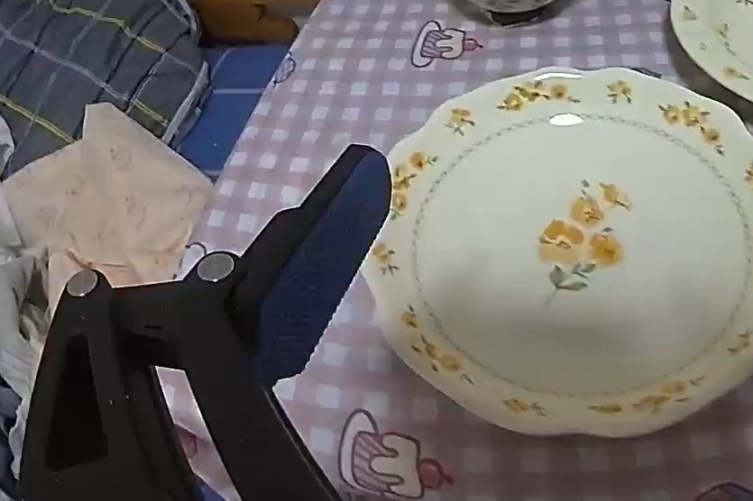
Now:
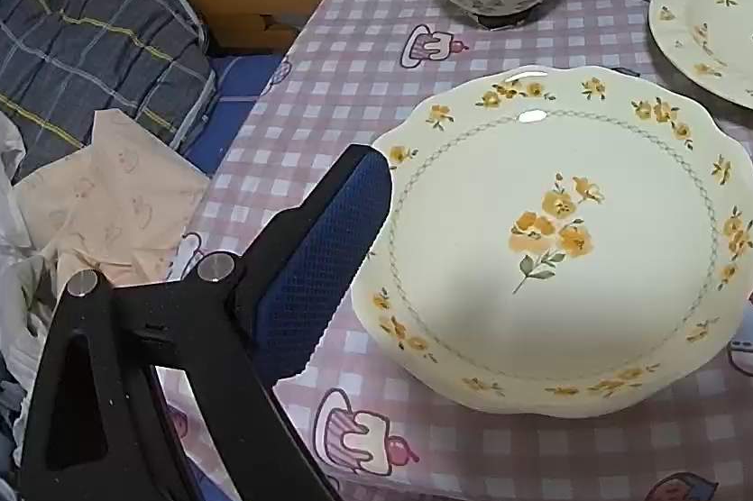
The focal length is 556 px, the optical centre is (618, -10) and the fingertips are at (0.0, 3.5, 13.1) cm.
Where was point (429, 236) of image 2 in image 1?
[453, 247]
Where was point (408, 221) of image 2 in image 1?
[430, 231]
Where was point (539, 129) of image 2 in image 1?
[565, 133]
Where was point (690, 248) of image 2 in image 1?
[724, 256]
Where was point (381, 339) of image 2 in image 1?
[409, 358]
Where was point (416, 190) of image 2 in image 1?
[437, 198]
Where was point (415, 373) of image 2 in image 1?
[447, 392]
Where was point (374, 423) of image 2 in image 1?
[404, 446]
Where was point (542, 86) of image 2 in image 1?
[566, 89]
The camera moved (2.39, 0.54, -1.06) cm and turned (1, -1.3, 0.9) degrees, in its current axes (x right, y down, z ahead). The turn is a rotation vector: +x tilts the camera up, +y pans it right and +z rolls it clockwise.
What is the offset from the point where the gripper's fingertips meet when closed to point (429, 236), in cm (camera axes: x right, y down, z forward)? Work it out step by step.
Same point in image 1: (453, 247)
Lens distortion: too large to triangulate
Depth ≈ 25.9 cm
Right of the camera ≈ -9.9 cm
Down from the camera ≈ 12.9 cm
Offset = (right, down, depth) - fingertips = (-9.9, 12.9, 25.9) - (0.0, 3.5, 13.1) = (-9.9, 9.4, 12.8) cm
Would closing now pinch that exact spot? no
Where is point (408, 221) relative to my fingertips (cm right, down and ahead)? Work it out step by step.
Same point in image 1: (430, 231)
Lens distortion: too large to triangulate
Depth ≈ 26.2 cm
Right of the camera ≈ -11.2 cm
Down from the camera ≈ 12.2 cm
Offset = (right, down, depth) - fingertips = (-11.2, 12.2, 26.2) - (0.0, 3.5, 13.1) = (-11.2, 8.7, 13.1) cm
Would closing now pinch that exact spot? no
